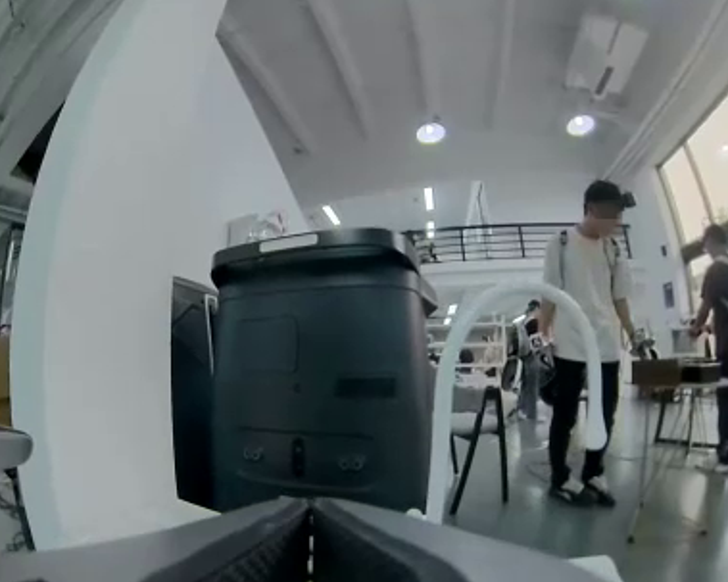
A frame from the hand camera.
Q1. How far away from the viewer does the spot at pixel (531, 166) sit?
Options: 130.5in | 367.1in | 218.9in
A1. 218.9in

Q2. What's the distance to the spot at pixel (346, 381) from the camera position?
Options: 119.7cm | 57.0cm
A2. 57.0cm

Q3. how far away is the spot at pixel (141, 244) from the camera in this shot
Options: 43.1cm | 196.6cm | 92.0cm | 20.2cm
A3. 43.1cm

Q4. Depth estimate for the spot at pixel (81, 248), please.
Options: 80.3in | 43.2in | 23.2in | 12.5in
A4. 12.5in

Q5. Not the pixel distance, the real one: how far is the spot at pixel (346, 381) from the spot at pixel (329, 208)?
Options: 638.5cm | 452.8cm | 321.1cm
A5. 638.5cm

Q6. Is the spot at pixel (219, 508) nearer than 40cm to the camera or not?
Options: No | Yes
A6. No

